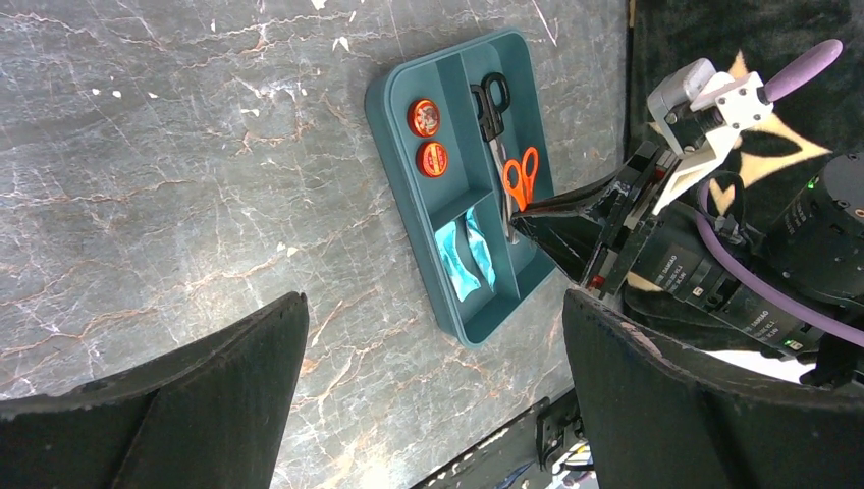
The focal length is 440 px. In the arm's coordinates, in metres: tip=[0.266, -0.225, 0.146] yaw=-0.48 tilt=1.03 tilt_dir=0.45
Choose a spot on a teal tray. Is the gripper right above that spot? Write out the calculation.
Teal tray: at (436, 76)
Where the gripper would land: (263, 258)
Gap right in the image: about 0.130 m
Gap up in the image: about 0.118 m
Image right, in the arm's axes = (cos(yaw), sin(yaw)) = (cos(-0.48), sin(-0.48)) = (0.887, -0.462)
Image up, in the arm's axes = (-sin(yaw), cos(yaw)) = (0.462, 0.887)
Move = gap right * image right + gap up * image up = 0.130 * (0.887, -0.462) + 0.118 * (0.462, 0.887) = (0.170, 0.045) m
Goal = tip + move = (0.266, -0.225) + (0.170, 0.045) = (0.436, -0.180) m
Length of the move = sqrt(0.170^2 + 0.045^2) = 0.176 m
Lined up (within 0.02 m)? 0.176 >= 0.02, so no
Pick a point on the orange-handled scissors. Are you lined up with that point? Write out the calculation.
Orange-handled scissors: at (520, 188)
Where the gripper would land: (263, 258)
Gap right in the image: about 0.223 m
Gap up in the image: about 0.038 m
Image right, in the arm's axes = (cos(yaw), sin(yaw)) = (cos(-0.48), sin(-0.48)) = (0.887, -0.462)
Image up, in the arm's axes = (-sin(yaw), cos(yaw)) = (0.462, 0.887)
Move = gap right * image right + gap up * image up = 0.223 * (0.887, -0.462) + 0.038 * (0.462, 0.887) = (0.215, -0.069) m
Goal = tip + move = (0.266, -0.225) + (0.215, -0.069) = (0.481, -0.294) m
Length of the move = sqrt(0.215^2 + (-0.069)^2) = 0.226 m
Lined up (within 0.02 m)? 0.226 >= 0.02, so no
